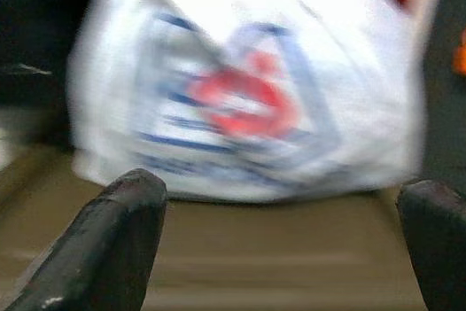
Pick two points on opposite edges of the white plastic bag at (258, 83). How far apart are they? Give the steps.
Actual size ≈ 31.1 cm
Opposite edges: (70, 83), (415, 83)
Apparent size = 415 - 70 = 345 px
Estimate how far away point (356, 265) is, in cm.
25.7
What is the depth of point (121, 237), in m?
0.068
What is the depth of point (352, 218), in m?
0.314
